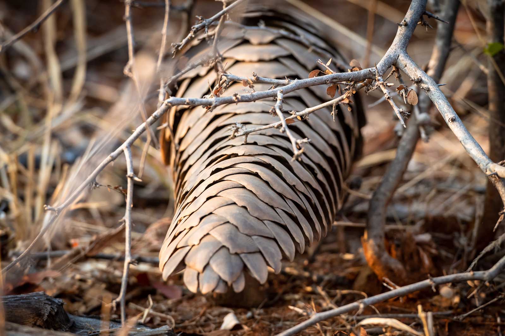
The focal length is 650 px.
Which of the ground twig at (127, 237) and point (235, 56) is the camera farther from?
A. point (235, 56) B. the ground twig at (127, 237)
A.

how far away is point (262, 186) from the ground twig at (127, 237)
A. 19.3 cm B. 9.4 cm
A.

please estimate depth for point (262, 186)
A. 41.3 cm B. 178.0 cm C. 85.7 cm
C.

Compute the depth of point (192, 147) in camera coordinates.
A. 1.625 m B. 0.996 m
B.

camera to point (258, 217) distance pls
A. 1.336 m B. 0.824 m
B.

